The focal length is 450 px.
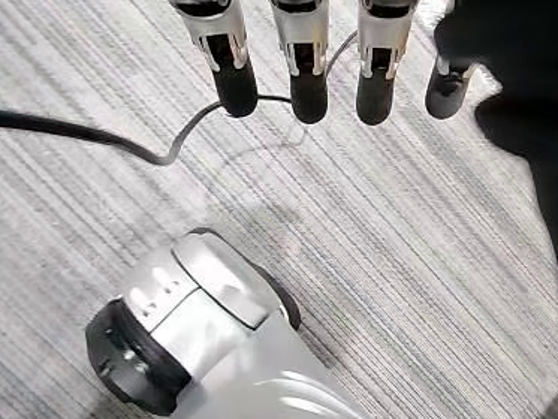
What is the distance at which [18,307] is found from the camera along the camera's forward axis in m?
0.565

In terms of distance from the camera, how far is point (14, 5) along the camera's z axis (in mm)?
579

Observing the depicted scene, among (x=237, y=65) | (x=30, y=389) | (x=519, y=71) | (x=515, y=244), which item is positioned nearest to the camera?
(x=519, y=71)

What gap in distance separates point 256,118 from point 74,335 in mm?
341

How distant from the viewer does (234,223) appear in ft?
1.984

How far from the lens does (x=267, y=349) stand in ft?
0.933

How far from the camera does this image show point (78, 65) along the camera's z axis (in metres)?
0.586

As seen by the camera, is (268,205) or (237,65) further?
(268,205)

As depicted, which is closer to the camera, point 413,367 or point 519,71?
point 519,71

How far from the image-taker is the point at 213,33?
5.40 inches

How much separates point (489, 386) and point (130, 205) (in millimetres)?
566

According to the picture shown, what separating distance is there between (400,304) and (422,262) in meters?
0.069

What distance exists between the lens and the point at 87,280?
577 millimetres

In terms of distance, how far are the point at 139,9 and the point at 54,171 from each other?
0.751 feet

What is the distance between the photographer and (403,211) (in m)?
0.643

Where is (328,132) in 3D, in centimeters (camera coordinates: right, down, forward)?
(7.1, -10.9, 63.1)

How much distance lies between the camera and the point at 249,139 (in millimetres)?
613

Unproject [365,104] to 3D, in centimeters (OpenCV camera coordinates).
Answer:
(3.6, -4.3, 18.0)

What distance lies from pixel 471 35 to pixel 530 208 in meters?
0.730

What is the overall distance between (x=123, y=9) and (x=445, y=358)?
64.5cm

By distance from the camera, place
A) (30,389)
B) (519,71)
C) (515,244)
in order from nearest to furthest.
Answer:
(519,71) < (30,389) < (515,244)

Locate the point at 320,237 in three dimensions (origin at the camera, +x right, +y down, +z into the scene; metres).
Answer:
(0.059, 0.038, 0.621)

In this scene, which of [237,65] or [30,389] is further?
[30,389]
